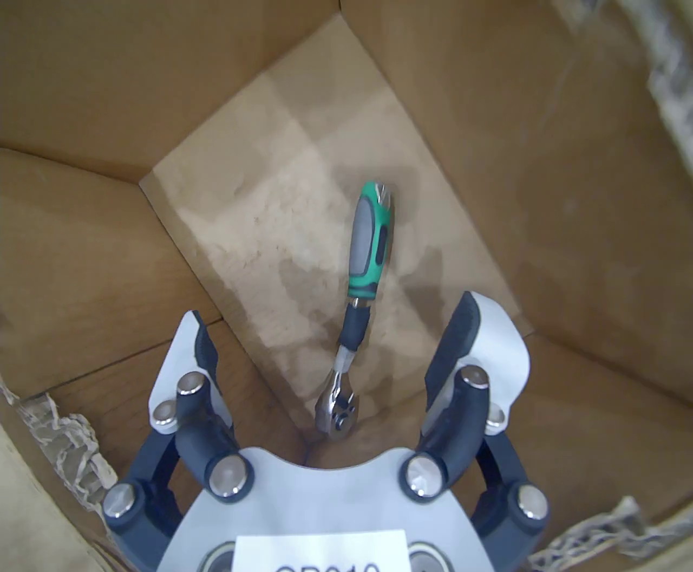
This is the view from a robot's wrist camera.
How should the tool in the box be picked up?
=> Close the fingers across its narrow width, around the handle, and lift it clear of the box walls.
How far does the camera sit from the ratchet wrench @ (x=364, y=254)?
=> About 18.6 centimetres.
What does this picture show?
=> A two-fingered gripper reaches into an open cardboard box with a single ratchet wrench lying at the bottom.
the depth at the box @ (x=80, y=80)?
=> About 12.5 centimetres from the camera.
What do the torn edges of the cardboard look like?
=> Ragged, with wavy corrugation showing
Report the depth value at the spot at (x=67, y=385).
=> I'd say 10.9 centimetres.
If I'm looking through this camera, how far away is the spot at (x=600, y=348)?
=> The depth is 12.6 centimetres.
